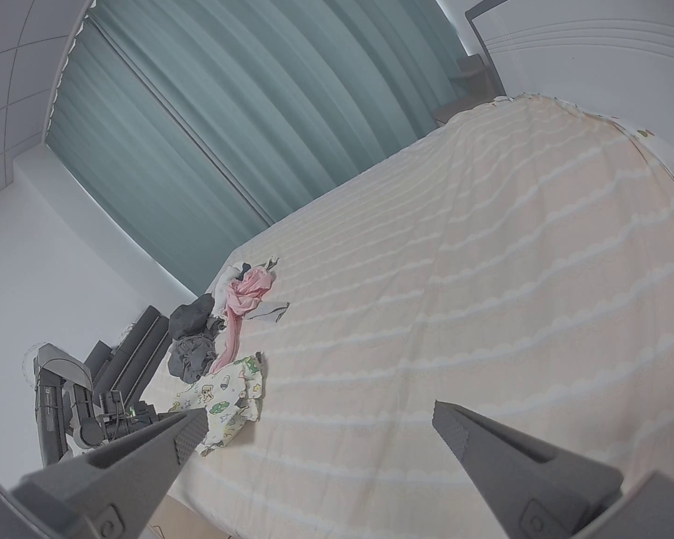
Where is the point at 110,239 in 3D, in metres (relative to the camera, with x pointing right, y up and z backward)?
(-2.457, 0.388, -1.974)

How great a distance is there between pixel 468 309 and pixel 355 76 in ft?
4.640

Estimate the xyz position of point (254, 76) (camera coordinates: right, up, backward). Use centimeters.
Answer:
(-46.8, 118.4, -119.1)

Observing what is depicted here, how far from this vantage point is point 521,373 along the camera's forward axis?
23.8 centimetres

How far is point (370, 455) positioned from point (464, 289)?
29.6cm

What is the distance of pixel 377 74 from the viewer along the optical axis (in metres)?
1.148

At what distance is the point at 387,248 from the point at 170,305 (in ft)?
9.118

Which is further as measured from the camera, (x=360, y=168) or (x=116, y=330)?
(x=116, y=330)

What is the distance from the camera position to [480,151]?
543 millimetres

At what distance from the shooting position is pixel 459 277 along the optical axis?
405mm

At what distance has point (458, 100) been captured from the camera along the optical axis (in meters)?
1.211

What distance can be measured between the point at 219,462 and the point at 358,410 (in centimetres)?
33.9

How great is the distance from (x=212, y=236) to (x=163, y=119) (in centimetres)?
106.6

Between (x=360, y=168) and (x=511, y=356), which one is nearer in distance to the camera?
(x=511, y=356)

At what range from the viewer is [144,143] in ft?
4.834

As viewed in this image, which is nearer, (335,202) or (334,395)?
(334,395)

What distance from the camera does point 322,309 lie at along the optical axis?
581mm

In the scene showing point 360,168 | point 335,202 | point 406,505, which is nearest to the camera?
point 406,505

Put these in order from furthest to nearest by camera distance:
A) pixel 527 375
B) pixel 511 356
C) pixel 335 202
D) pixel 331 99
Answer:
pixel 331 99, pixel 335 202, pixel 511 356, pixel 527 375

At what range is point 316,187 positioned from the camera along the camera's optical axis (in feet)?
5.400

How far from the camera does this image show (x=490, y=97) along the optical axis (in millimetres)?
957

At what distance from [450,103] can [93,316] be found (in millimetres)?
3506

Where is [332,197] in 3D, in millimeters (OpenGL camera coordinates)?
(-22, 379, -1254)
